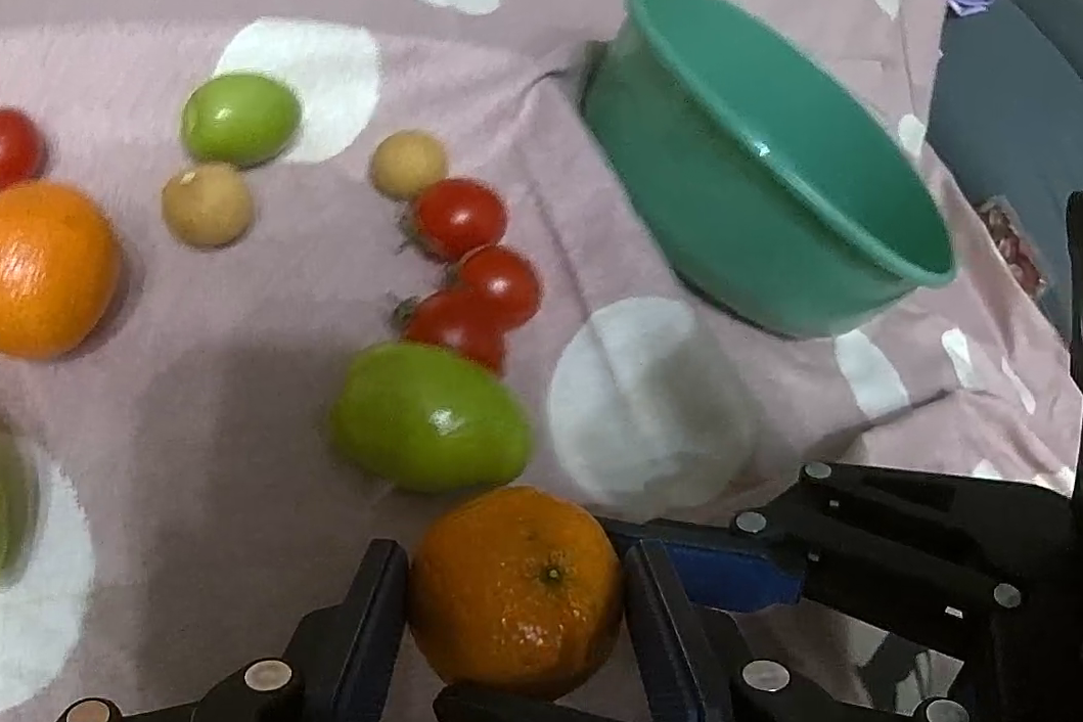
Q: Down or up in the picture: which way must the green bowl at (x=760, y=176) go to end up at the green fruit at (x=419, y=416)? Answer in JSON.
A: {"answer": "down"}
Q: In the picture, would the green bowl at (x=760, y=176) be moved right or left to get to the orange at (x=39, y=259)? Answer in JSON.
A: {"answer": "left"}
Q: For the small red tomato at (x=4, y=144), the stationary target, which direction must the green fruit at (x=419, y=416) be moved horizontally in the image? Answer in JSON.
A: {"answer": "left"}
